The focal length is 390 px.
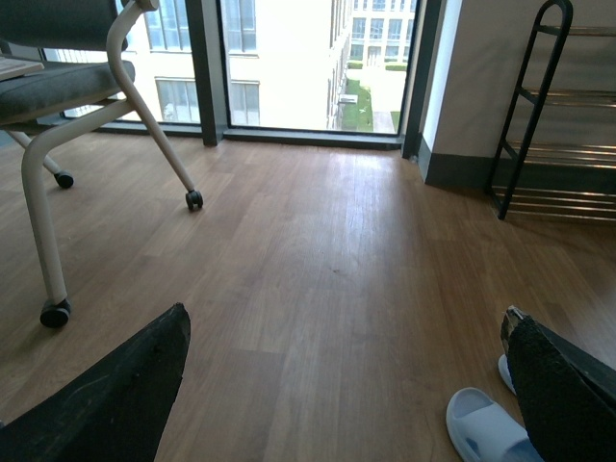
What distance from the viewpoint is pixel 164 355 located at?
0.084 m

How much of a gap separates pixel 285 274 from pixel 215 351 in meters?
0.253

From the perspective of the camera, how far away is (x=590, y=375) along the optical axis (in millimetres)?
72

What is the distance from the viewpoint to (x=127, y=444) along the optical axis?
73 millimetres

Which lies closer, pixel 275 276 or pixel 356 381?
pixel 356 381

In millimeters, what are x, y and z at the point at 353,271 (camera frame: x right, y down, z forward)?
(108, 83, 890)

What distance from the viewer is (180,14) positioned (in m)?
1.609

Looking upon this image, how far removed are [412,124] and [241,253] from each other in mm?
874

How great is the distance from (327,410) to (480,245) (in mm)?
619

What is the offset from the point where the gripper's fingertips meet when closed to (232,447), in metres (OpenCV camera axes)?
(-0.117, 0.284, 0.451)

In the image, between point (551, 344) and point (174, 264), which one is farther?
point (174, 264)

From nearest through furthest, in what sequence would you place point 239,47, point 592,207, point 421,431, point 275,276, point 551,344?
point 551,344 < point 421,431 < point 275,276 < point 592,207 < point 239,47

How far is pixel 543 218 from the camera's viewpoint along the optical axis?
1.108m

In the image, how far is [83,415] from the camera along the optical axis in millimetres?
62

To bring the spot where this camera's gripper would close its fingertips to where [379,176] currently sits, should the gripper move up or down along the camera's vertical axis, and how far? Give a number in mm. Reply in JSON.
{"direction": "up", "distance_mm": 233}

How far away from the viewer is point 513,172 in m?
1.078

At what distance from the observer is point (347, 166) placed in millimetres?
1450

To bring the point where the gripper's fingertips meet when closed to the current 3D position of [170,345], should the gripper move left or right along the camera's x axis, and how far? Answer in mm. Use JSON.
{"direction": "left", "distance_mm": 40}

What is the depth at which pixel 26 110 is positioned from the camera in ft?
2.179

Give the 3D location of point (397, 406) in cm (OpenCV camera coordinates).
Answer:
(14.3, 27.0, 60.5)

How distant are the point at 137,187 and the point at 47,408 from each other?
1334 mm

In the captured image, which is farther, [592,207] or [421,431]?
[592,207]

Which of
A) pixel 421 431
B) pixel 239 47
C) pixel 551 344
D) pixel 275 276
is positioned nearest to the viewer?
pixel 551 344

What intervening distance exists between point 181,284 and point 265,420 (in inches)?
15.05

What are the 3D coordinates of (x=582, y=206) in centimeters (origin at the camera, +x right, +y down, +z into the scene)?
(84.7, -9.1, 116.7)

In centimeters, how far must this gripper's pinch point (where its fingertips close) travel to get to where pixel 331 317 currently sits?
68.3

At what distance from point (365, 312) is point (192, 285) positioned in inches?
14.91
